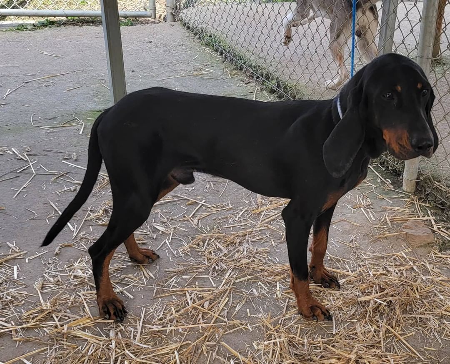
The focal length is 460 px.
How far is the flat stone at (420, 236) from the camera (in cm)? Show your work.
Edges: (411, 220), (424, 245)
True size ≈ 19.6 cm
Size in pixels = √((424 - 411)² + (245 - 220)²) = 28 px
Depth = focal length · true size / size in pixels = 460 · 19.6 / 28 = 322.0 cm
